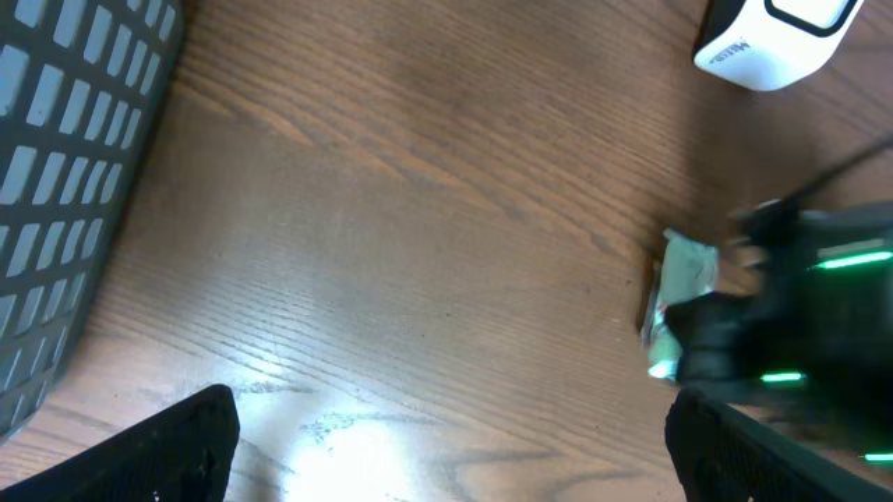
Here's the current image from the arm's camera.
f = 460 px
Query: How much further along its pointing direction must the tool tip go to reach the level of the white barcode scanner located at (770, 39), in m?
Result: Approx. 0.318 m.
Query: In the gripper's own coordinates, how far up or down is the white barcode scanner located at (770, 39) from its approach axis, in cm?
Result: Shift 6.7 cm up.
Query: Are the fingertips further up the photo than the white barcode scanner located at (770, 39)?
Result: No.
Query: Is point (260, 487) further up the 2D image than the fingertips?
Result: No.
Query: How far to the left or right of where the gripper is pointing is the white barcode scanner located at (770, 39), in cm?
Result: About 25.2 cm to the right, I think.
